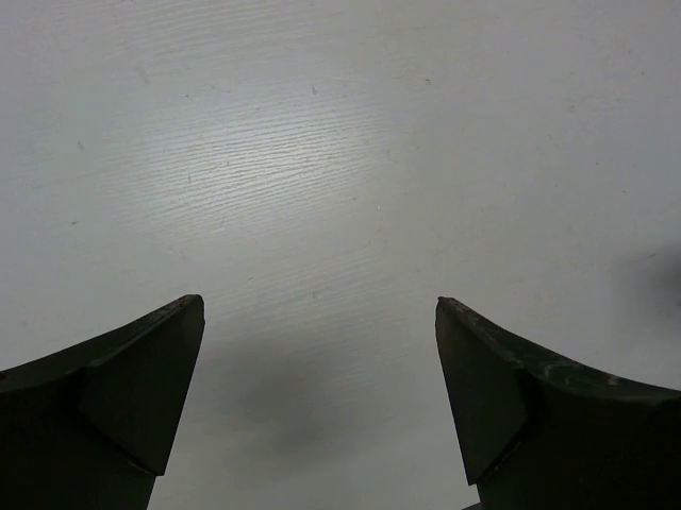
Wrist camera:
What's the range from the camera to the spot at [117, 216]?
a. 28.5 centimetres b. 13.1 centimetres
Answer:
a
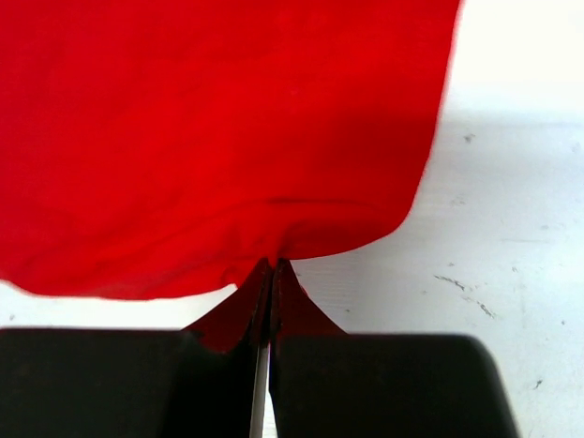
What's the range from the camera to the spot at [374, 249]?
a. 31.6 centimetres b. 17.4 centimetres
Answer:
b
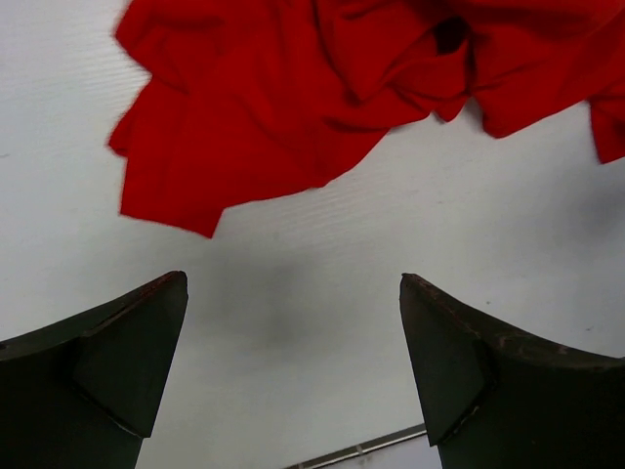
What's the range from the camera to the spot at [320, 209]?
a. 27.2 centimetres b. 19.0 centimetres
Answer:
a
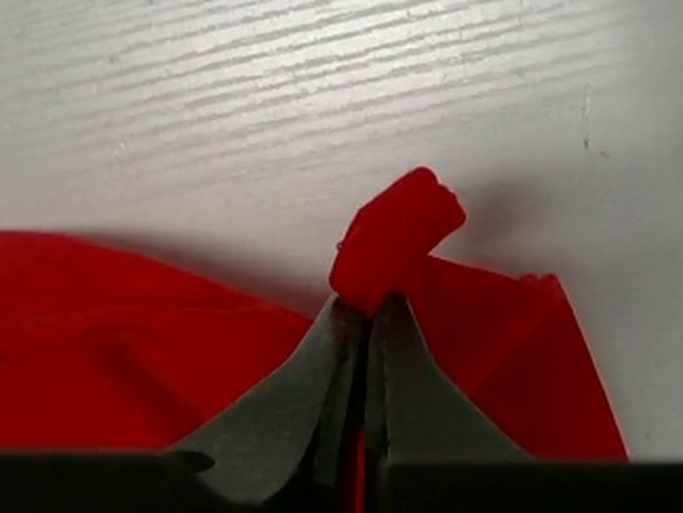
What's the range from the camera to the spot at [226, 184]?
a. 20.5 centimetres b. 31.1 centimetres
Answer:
a
